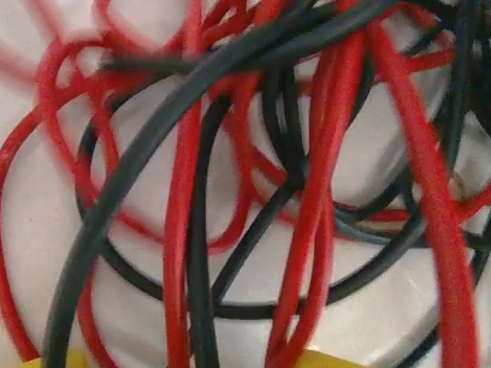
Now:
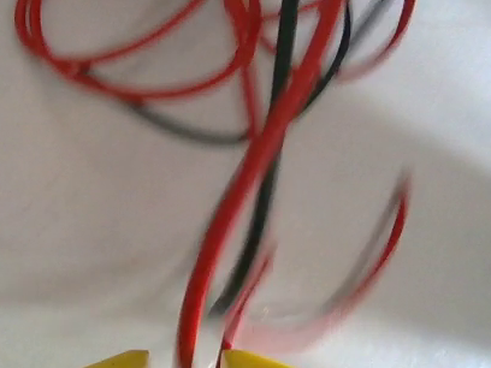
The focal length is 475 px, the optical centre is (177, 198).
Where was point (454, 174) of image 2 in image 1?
out of view
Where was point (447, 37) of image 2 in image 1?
out of view
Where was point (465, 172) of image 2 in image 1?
out of view
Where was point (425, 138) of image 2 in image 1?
out of view
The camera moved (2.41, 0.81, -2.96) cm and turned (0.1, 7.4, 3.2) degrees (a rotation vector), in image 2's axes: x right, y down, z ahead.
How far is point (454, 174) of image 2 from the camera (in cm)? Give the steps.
Same point in image 1: out of view, so can't triangulate
Estimated depth: about 18.4 cm
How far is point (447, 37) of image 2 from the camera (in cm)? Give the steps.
Same point in image 1: out of view, so can't triangulate
Estimated depth: about 19.6 cm
